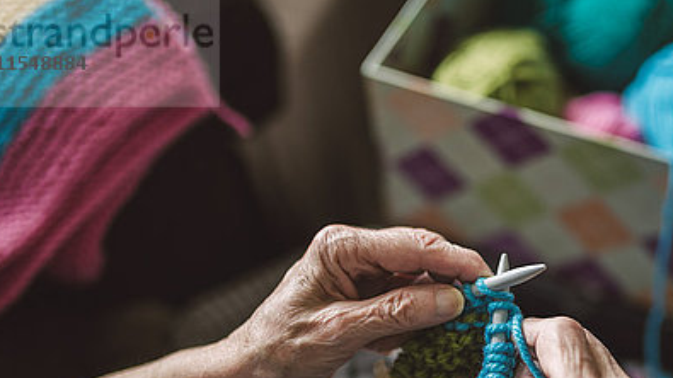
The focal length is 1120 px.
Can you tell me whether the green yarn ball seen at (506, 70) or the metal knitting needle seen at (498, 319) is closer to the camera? the metal knitting needle
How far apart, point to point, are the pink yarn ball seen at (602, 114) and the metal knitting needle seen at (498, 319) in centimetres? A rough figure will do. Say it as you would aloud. twenty-five centimetres
